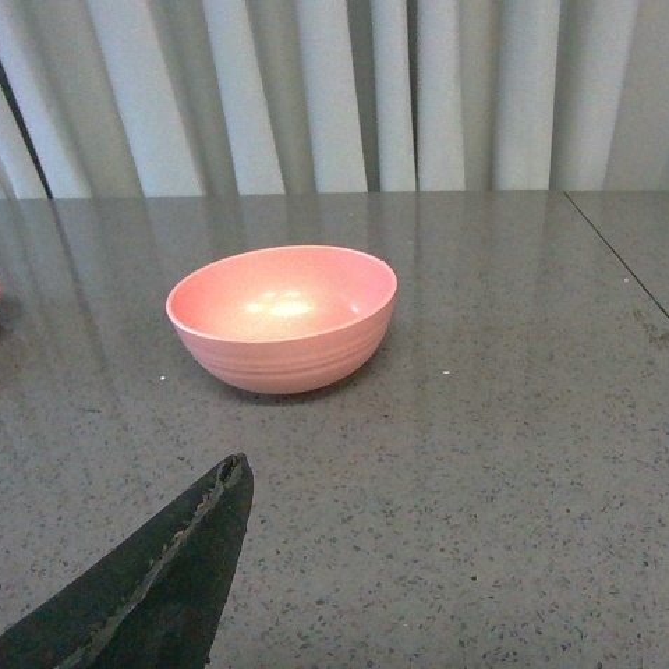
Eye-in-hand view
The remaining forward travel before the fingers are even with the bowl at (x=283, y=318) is 27.1 centimetres.
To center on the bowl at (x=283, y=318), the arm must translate left.
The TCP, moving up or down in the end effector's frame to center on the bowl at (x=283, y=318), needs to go 11.2 centimetres down.
